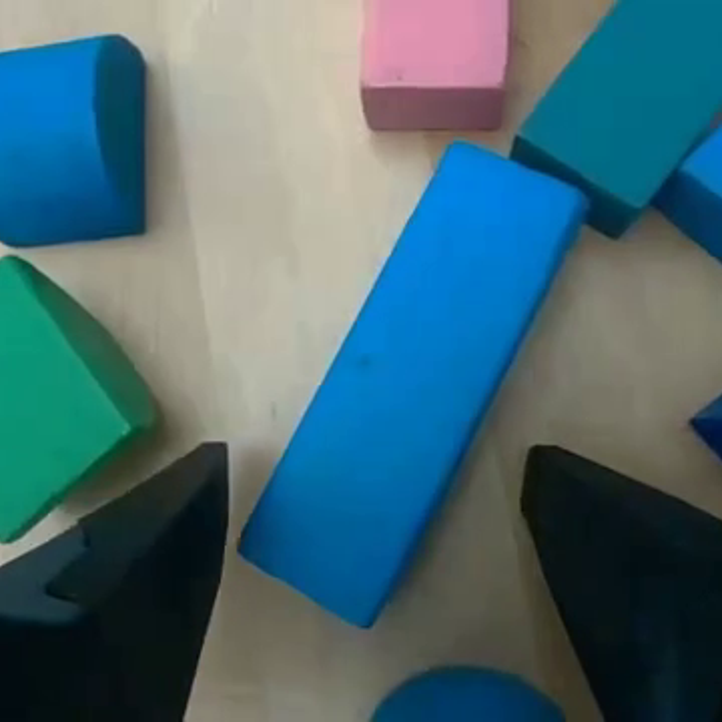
(1) On the horizontal interval spanning the centers of the long blue bar at [412, 372] and the green block at [17, 392], which end, left or right, is the green block at [17, 392] at?
Solution: Left
(2) To move the pink block at [436, 57] onto the spot of the green block at [17, 392] by the shortest path, which way does it go in the image, left or right?
Solution: Left
(3) Which piece, right or left, would the pink block at [436, 57] land in if the picture were sliced top to bottom at a point between the pink block at [436, 57] and the teal bar at [642, 91]?
Solution: Left
(4) Which half of a non-mirrored copy of this photo contains the teal bar at [642, 91], right or left?
Solution: Right
